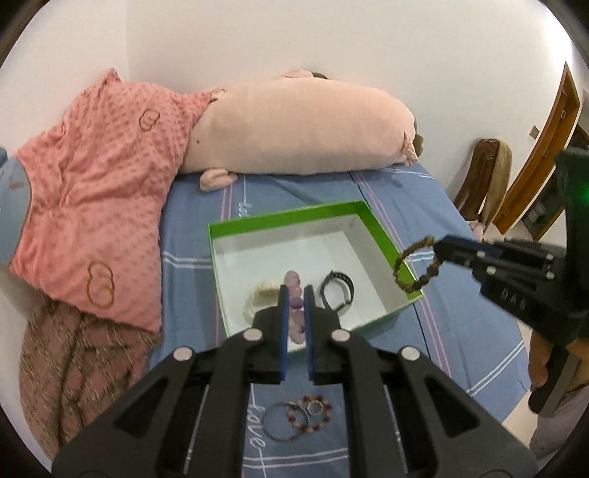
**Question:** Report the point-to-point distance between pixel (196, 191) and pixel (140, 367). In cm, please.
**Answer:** The distance separating pixel (196, 191) and pixel (140, 367) is roughly 37.2 cm.

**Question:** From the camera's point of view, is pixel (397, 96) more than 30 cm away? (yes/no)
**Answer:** Yes

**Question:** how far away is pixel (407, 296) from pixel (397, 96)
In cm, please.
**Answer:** The real-world distance between pixel (397, 96) and pixel (407, 296) is approximately 69.1 cm.

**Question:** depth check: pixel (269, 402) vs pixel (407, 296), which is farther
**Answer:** Of pixel (269, 402) and pixel (407, 296), the more distant from the viewpoint is pixel (407, 296).

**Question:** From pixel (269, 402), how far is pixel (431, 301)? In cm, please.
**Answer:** The distance separating pixel (269, 402) and pixel (431, 301) is roughly 33.3 cm.

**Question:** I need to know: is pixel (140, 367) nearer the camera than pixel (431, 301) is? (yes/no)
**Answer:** Yes

